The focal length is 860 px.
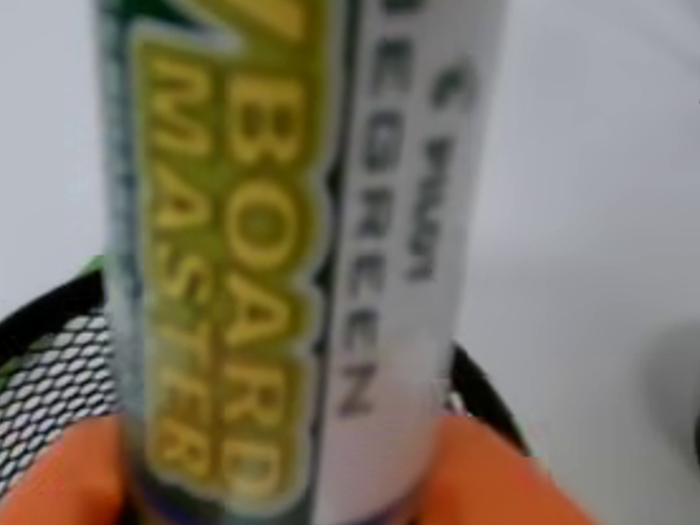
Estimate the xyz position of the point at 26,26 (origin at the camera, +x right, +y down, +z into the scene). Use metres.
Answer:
(-0.134, -0.098, 0.343)

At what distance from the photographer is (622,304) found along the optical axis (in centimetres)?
24.6

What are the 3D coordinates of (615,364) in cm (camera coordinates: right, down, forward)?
(6.8, 2.6, 23.4)

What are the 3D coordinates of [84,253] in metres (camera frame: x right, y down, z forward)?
(-0.084, -0.003, 0.266)

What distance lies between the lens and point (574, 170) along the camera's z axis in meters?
0.278

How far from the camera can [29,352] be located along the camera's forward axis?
13.1 cm

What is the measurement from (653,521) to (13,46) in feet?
0.923

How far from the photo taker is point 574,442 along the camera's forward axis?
8.71 inches

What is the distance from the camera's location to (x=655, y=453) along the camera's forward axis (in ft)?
0.718

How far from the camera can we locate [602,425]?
8.81 inches

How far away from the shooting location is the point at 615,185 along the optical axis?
0.273m

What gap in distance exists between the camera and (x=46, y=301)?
0.423ft

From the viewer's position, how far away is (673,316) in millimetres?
243
